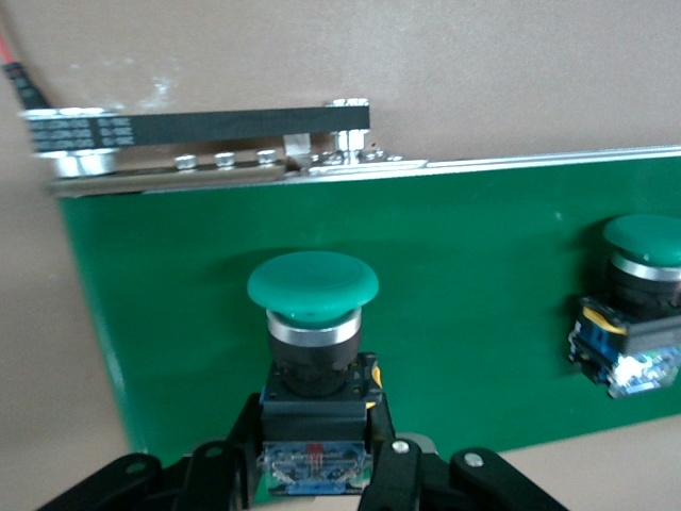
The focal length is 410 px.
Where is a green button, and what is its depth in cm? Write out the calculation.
Pixel: (313, 287)
Edges: (248, 287), (377, 287)
Span in pixels = 377 − 248 = 129 px
True span ≈ 4.2 cm
Depth = focal length × true span ÷ span in pixels = 410 × 4.2 ÷ 129 = 13.3 cm
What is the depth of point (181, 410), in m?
0.172
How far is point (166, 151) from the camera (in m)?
0.189
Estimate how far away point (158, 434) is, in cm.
17.4
